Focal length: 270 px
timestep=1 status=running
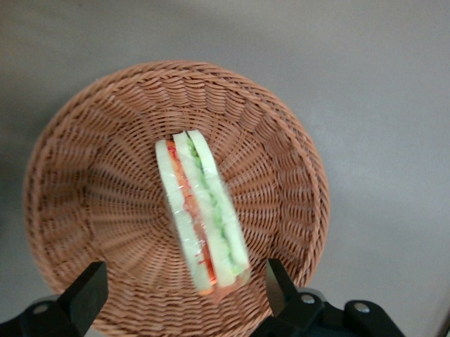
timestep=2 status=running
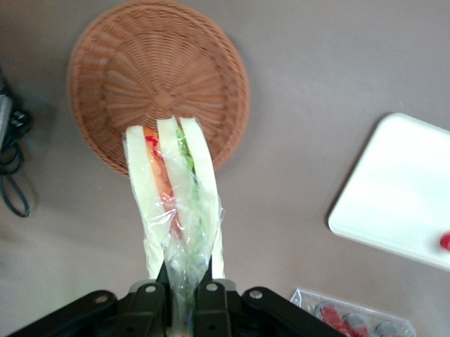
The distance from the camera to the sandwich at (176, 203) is 0.150 metres.
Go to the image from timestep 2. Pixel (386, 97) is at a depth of 0.487 metres.
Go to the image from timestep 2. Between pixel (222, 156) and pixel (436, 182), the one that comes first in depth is pixel (222, 156).
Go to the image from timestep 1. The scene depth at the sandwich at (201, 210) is 0.219 metres.
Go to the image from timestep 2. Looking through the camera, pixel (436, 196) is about 0.553 metres away.
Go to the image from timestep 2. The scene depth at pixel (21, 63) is 0.472 metres.
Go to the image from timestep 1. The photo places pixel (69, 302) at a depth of 0.109 metres.
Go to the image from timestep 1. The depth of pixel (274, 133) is 0.269 metres.
